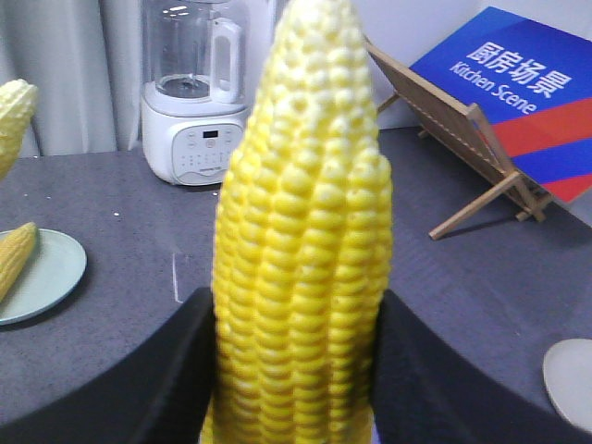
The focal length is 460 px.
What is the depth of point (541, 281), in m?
0.834
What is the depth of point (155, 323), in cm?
64.2
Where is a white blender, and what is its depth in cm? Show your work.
Location: (194, 106)
Edges: (143, 92), (243, 92)
Size in pixels = 243 - 143 = 100 px
Real size: about 20.1 cm
Distance = focal length * real size / size in pixels = 460 * 20.1 / 100 = 92.5 cm
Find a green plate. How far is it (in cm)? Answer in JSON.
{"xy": [52, 272], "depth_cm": 68.9}
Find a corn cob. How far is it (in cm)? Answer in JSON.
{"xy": [17, 245], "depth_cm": 67.1}
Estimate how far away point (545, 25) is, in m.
1.015
